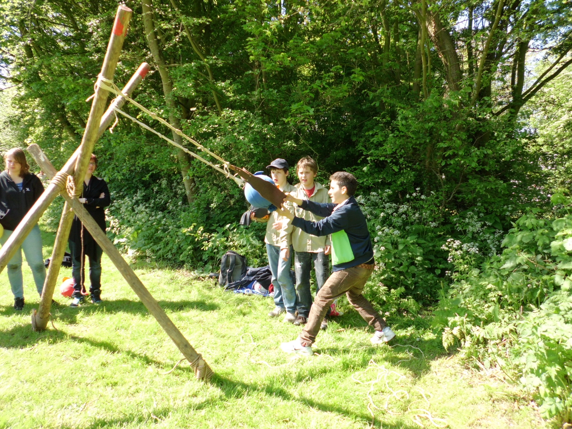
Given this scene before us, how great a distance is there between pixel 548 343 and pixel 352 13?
19.3ft

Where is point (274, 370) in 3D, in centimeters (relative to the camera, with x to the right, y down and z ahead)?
(-10, 135, 304)

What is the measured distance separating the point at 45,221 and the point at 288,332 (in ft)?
30.9

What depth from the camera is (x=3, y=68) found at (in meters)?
9.34

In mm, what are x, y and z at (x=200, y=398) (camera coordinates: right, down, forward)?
(-661, 1420, 2701)

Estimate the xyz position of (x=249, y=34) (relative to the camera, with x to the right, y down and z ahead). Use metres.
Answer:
(-0.76, -3.78, 7.35)

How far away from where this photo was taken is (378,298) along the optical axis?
13.7ft

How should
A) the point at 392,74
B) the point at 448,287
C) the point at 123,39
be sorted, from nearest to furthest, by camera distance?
the point at 123,39 < the point at 448,287 < the point at 392,74

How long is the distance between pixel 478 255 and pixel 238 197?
4.17 meters

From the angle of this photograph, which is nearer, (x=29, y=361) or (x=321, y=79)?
(x=29, y=361)

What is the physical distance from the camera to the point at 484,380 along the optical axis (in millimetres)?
2855

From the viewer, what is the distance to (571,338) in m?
2.16

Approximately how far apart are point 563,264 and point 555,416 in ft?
3.66

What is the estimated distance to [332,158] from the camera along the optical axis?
22.9 feet

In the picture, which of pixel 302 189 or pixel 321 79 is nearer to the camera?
pixel 302 189

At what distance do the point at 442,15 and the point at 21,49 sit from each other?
8652 millimetres

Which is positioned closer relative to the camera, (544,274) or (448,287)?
(544,274)

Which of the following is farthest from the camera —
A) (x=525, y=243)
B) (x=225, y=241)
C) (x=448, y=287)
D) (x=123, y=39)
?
(x=225, y=241)

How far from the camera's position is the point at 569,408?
2.23m

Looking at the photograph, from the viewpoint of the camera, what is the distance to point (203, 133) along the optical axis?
22.3 feet

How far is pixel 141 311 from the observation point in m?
4.27

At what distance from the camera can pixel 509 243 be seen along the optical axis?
340 cm

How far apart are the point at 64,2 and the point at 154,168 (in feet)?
14.2
